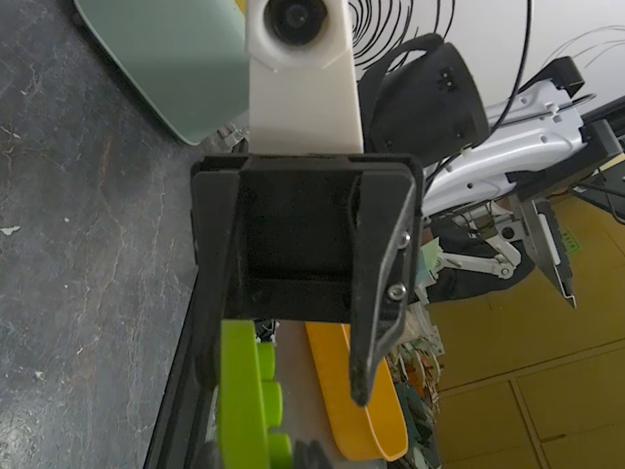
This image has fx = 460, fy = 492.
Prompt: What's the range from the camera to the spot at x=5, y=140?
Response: 34.2 cm

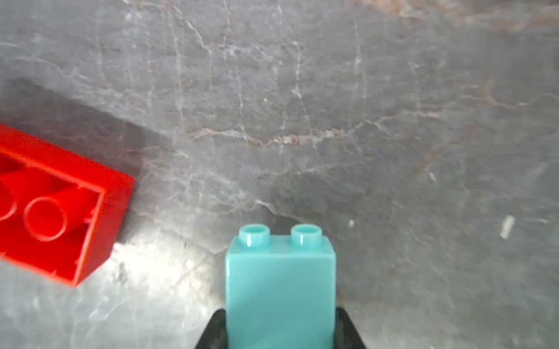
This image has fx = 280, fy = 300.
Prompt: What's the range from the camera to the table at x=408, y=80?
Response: 10.5 cm

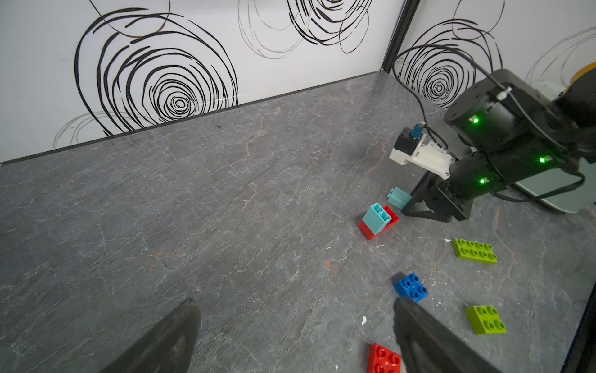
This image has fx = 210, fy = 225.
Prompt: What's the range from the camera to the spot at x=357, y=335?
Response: 27.6 cm

